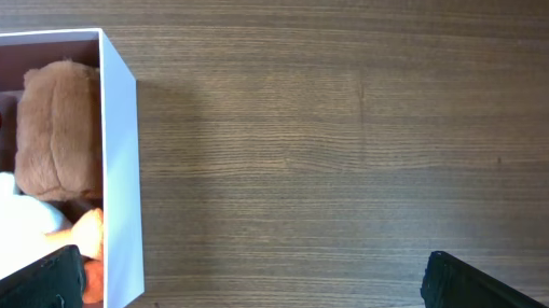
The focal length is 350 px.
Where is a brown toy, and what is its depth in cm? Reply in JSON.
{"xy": [58, 172], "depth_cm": 23.3}
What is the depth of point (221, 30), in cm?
35.0
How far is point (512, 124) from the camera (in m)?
0.349
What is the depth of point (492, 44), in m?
0.370
